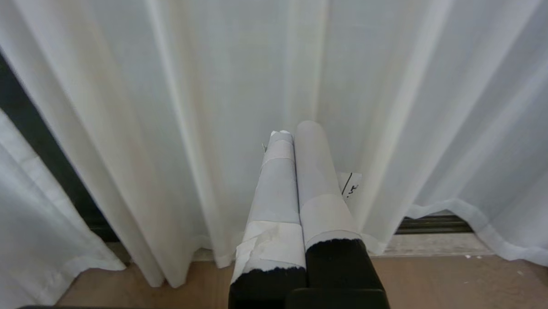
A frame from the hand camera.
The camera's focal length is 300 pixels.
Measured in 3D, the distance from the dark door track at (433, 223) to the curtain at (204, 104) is 89.0 centimetres.
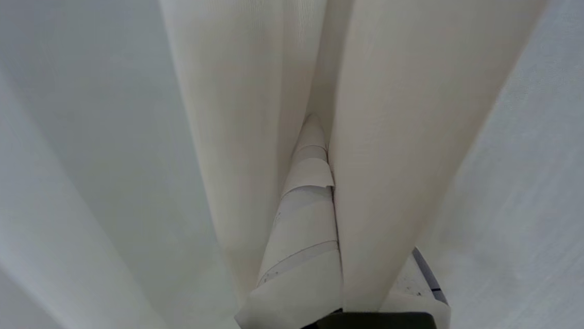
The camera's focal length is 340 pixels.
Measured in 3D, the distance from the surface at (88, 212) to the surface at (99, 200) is 1.1 centimetres.
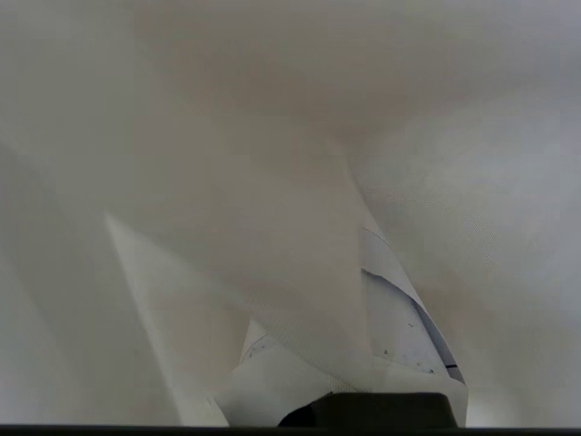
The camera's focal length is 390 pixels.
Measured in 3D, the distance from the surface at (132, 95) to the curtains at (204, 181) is 4.1 centimetres.
